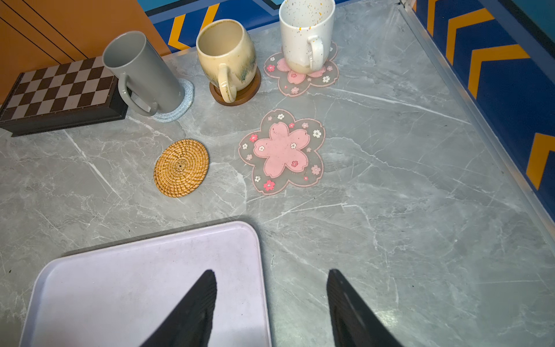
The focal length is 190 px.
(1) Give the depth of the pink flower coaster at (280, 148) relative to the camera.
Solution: It's about 342 mm away.
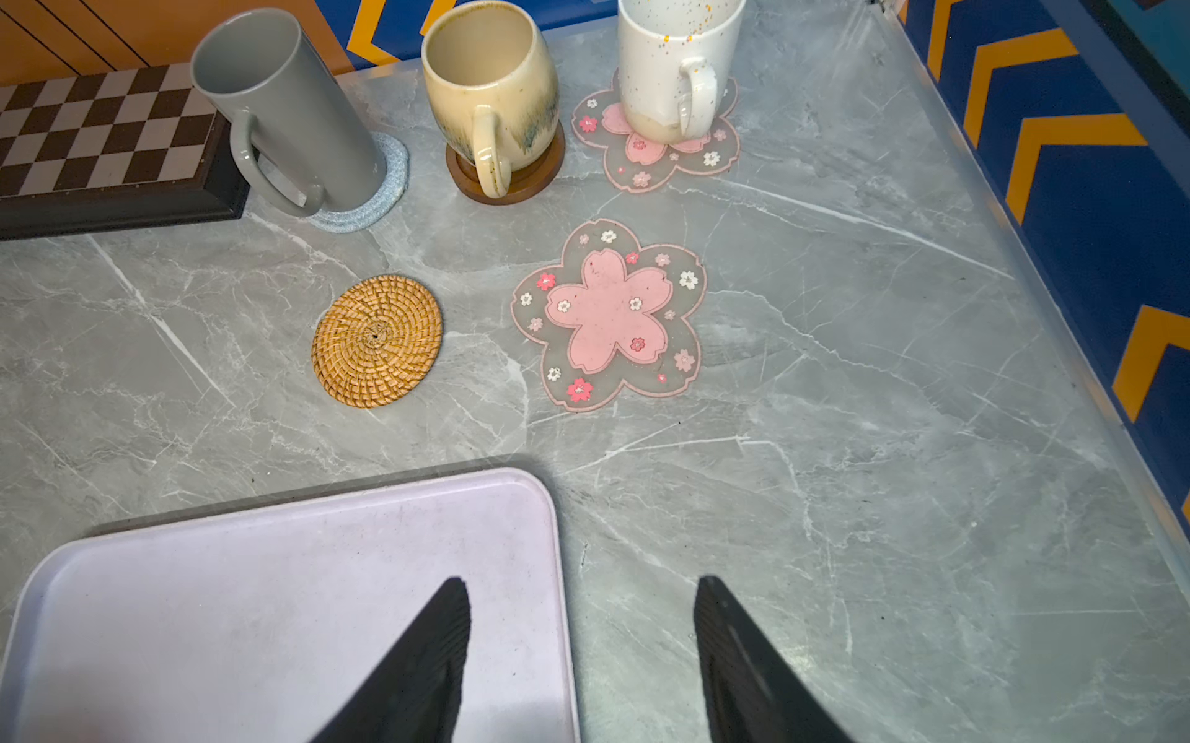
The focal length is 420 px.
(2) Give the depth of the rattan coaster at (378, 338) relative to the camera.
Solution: It's about 337 mm away.
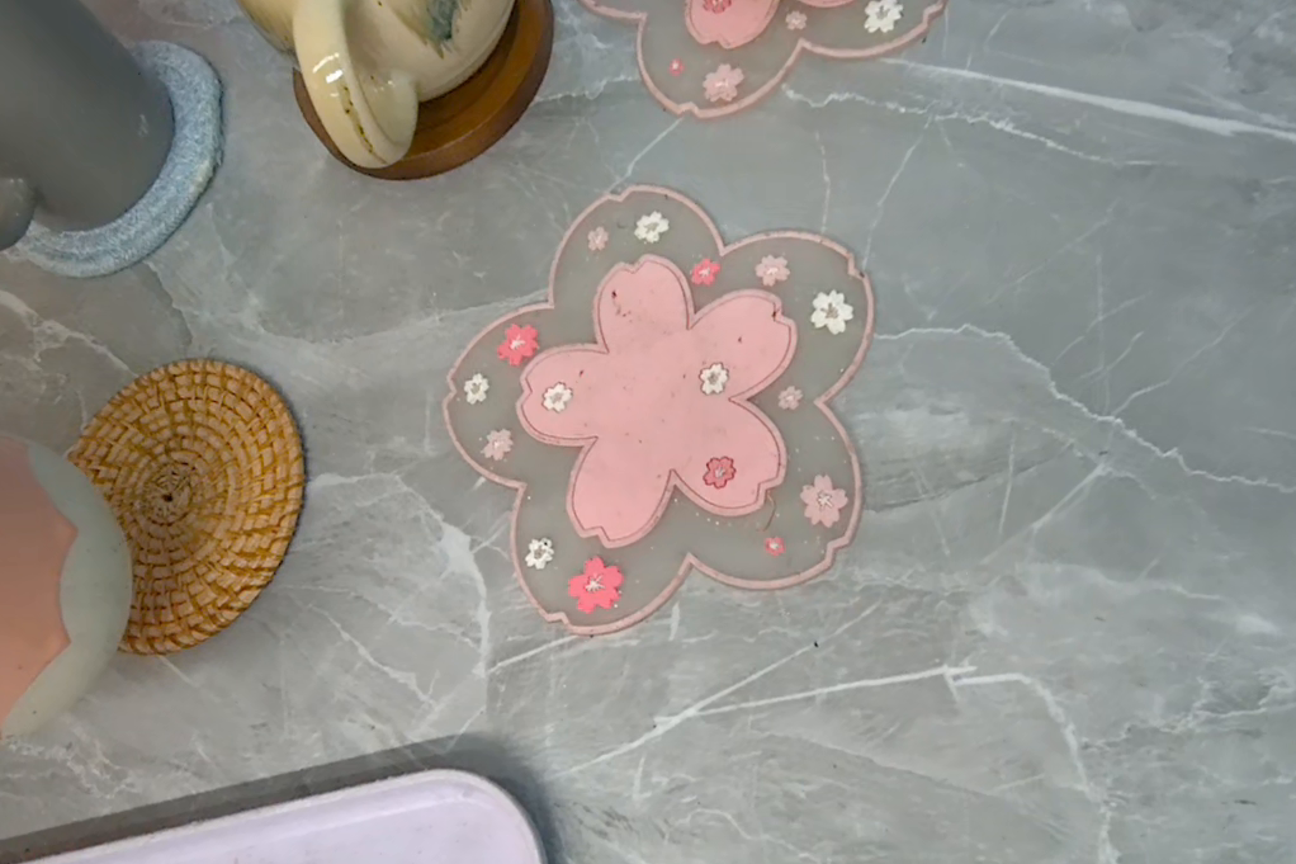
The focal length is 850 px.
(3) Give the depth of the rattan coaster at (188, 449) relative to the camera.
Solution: It's about 327 mm away.
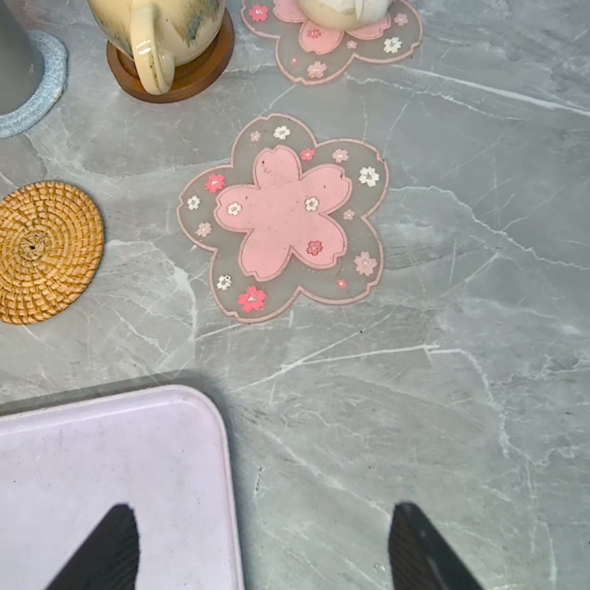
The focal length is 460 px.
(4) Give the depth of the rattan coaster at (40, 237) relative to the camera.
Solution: It's about 345 mm away.
